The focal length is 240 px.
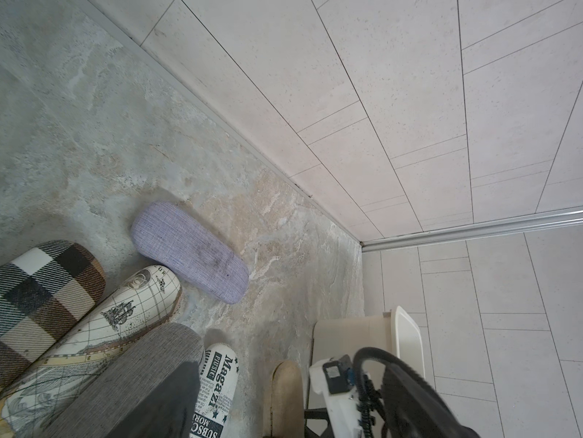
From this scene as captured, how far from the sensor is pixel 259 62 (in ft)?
1.135

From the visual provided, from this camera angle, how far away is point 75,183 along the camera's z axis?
0.752 ft

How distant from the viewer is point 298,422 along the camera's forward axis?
0.342 m

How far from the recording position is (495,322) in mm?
615

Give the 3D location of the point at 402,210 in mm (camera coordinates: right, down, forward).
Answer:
(304, -20, 663)

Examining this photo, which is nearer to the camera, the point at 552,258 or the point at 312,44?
the point at 312,44

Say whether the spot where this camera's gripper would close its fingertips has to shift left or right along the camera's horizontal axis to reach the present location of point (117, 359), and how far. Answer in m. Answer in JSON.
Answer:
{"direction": "left", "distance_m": 0.144}

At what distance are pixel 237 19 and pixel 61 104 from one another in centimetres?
20.6

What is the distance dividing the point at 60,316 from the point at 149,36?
0.318 m

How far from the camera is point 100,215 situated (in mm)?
240

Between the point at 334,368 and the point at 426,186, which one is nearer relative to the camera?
the point at 334,368

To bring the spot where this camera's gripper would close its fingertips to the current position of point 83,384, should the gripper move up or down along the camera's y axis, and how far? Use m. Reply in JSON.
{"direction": "down", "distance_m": 0.061}

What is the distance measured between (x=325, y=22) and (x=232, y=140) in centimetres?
20.2

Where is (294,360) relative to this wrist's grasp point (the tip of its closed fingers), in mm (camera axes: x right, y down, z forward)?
(5, 185, 337)

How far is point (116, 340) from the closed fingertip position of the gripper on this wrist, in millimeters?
186

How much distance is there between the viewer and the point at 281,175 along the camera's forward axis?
1.663 feet

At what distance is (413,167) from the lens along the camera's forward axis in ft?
1.686

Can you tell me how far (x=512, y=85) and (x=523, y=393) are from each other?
63.0 cm

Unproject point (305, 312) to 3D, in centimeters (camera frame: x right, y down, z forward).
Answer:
(2.8, 17.7, 48.5)

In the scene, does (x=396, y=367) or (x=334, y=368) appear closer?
(x=396, y=367)

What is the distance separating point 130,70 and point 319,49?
23.1 cm

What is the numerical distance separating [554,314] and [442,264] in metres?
0.248

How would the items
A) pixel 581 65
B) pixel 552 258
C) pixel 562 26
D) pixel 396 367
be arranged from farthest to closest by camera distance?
pixel 552 258 > pixel 581 65 > pixel 562 26 > pixel 396 367

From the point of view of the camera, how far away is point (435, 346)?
0.668 metres

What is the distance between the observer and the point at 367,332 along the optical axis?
16.63 inches

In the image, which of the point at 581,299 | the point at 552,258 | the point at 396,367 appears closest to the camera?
the point at 396,367

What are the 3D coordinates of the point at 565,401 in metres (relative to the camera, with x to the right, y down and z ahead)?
(0.595, 0.368, 0.504)
